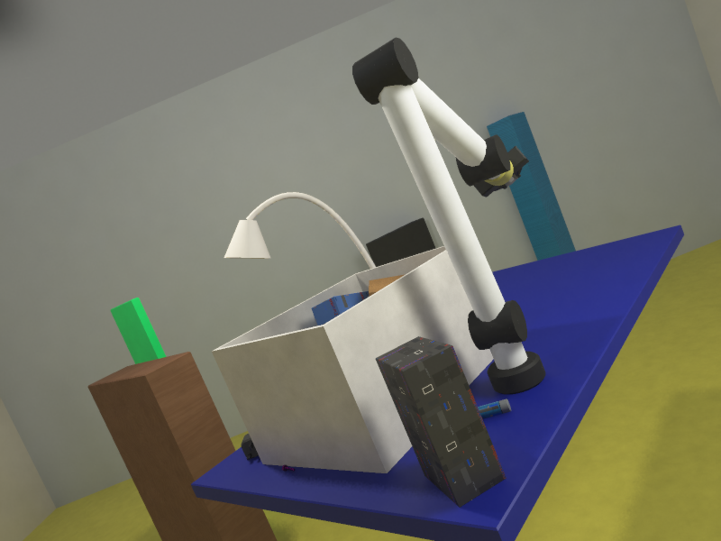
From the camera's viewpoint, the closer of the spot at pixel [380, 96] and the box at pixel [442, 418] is the box at pixel [442, 418].
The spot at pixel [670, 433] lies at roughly 74.5 in from the camera.
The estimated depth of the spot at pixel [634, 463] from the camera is 71.4 in.
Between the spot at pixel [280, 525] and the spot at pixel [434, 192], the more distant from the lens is the spot at pixel [280, 525].
